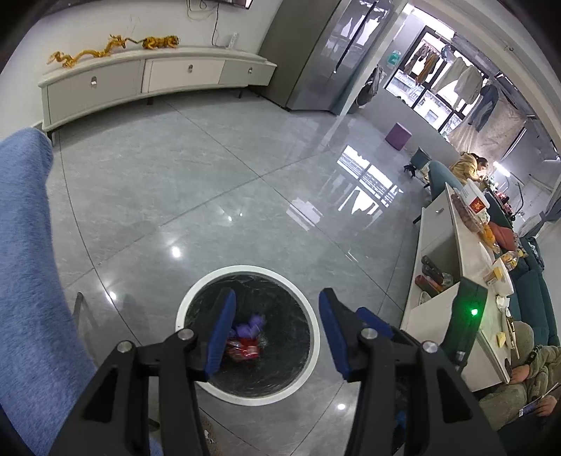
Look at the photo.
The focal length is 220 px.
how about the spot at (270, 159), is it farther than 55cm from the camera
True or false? true
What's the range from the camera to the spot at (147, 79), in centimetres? 84.1cm or so.
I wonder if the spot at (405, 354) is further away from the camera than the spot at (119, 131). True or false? false
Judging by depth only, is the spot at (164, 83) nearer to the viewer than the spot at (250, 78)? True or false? true
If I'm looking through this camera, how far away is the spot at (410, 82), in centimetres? 252.1cm.
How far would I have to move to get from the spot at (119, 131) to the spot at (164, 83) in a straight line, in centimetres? They're about 43.3cm apart.
